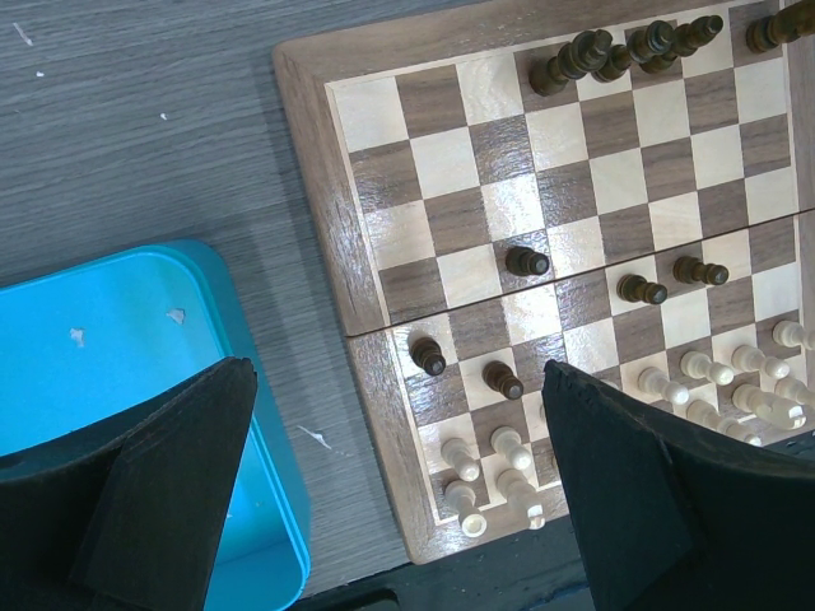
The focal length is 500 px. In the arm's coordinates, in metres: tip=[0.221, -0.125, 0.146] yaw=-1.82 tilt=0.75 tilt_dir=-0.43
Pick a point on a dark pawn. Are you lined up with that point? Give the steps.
Dark pawn: at (425, 353)
Going straight down, the gripper lands at: (363, 314)
Gap right in the picture ≈ 0.029 m
Gap up in the picture ≈ -0.017 m
Picture right, in the arm's axes = (cos(yaw), sin(yaw)) = (cos(-1.82), sin(-1.82)) = (-0.247, -0.969)
Picture up, in the arm's axes = (-sin(yaw), cos(yaw)) = (0.969, -0.247)
Move = gap right × picture right + gap up × picture up = 0.029 × (-0.247, -0.969) + (-0.017) × (0.969, -0.247) = (-0.024, -0.024) m
Target = tip + move = (0.221, -0.125) + (-0.024, -0.024) = (0.197, -0.149) m
Distance to move = √((-0.024)² + (-0.024)²) = 0.034 m
Lined up (within 0.02 m)? 0.034 ≥ 0.02, so no
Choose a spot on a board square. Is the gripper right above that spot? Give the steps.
Board square: at (428, 92)
Going straight down, the gripper lands at: (363, 314)
Gap right in the picture ≈ 0.032 m
Gap up in the picture ≈ 0.109 m
Picture right, in the arm's axes = (cos(yaw), sin(yaw)) = (cos(-1.82), sin(-1.82)) = (-0.247, -0.969)
Picture up, in the arm's axes = (-sin(yaw), cos(yaw)) = (0.969, -0.247)
Move = gap right × picture right + gap up × picture up = 0.032 × (-0.247, -0.969) + 0.109 × (0.969, -0.247) = (0.098, -0.058) m
Target = tip + move = (0.221, -0.125) + (0.098, -0.058) = (0.319, -0.183) m
Distance to move = √(0.098² + (-0.058)²) = 0.114 m
Lined up (within 0.02 m)? 0.114 ≥ 0.02, so no
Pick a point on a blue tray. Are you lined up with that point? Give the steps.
Blue tray: at (111, 304)
Going straight down, the gripper lands at: (363, 314)
Gap right in the picture ≈ -0.127 m
Gap up in the picture ≈ 0.005 m
Picture right, in the arm's axes = (cos(yaw), sin(yaw)) = (cos(-1.82), sin(-1.82)) = (-0.247, -0.969)
Picture up, in the arm's axes = (-sin(yaw), cos(yaw)) = (0.969, -0.247)
Move = gap right × picture right + gap up × picture up = -0.127 × (-0.247, -0.969) + 0.005 × (0.969, -0.247) = (0.036, 0.122) m
Target = tip + move = (0.221, -0.125) + (0.036, 0.122) = (0.257, -0.003) m
Distance to move = √(0.036² + 0.122²) = 0.127 m
Lined up (within 0.02 m)? 0.127 ≥ 0.02, so no
